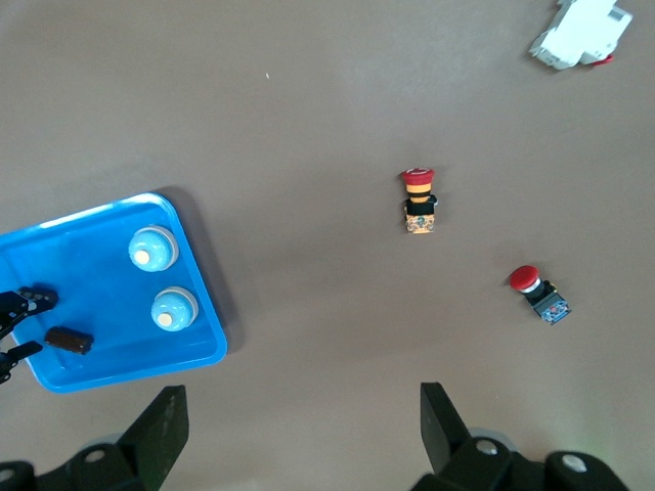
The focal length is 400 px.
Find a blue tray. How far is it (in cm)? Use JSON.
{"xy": [74, 255], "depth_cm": 58.0}
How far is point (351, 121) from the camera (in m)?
0.487
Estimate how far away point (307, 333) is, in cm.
58.4
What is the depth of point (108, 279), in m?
0.587
